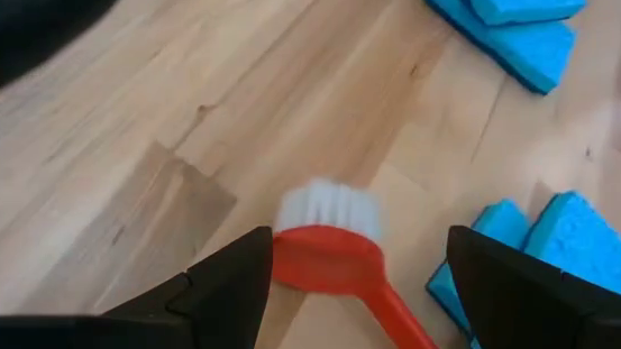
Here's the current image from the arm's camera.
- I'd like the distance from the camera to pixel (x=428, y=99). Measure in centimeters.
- Around 20.2 centimeters.
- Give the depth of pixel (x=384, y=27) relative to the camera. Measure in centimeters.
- Depth: 21.1 centimeters.
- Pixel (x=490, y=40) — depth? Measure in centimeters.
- I'd say 22.2 centimeters.
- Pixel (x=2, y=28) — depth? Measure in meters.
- About 0.144 meters.
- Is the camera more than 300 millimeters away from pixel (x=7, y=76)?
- no
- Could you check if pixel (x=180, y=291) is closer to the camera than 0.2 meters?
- yes
